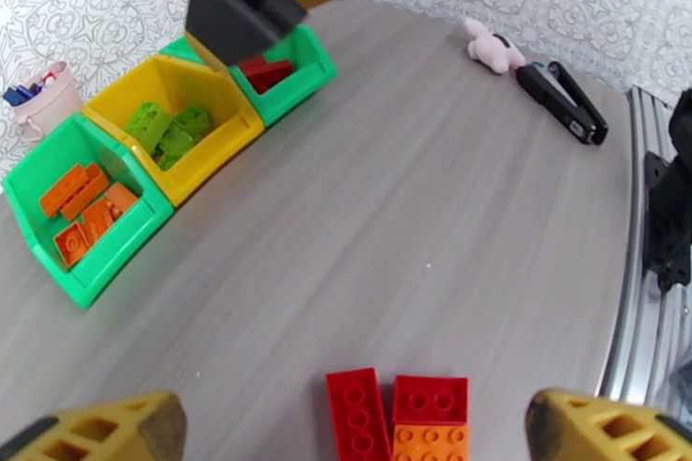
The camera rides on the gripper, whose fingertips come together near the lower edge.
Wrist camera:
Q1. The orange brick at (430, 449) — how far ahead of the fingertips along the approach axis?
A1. Looks like 6.6 cm.

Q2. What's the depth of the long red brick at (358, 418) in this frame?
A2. It's about 22.4 cm away.

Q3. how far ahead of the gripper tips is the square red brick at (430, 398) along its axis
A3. I'd say 9.7 cm.

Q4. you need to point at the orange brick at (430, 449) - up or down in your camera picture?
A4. Should be down.

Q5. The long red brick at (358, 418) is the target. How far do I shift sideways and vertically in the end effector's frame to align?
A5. To center the long red brick at (358, 418) on the tool axis, the gripper moves 0.5 cm to the right and 12.2 cm down.

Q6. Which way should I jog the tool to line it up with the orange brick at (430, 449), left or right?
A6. I'm going with right.

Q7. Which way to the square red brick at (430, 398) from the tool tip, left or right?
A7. Should be right.

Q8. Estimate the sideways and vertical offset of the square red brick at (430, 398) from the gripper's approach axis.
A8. You'd move 5.1 cm to the right and 11.6 cm down.

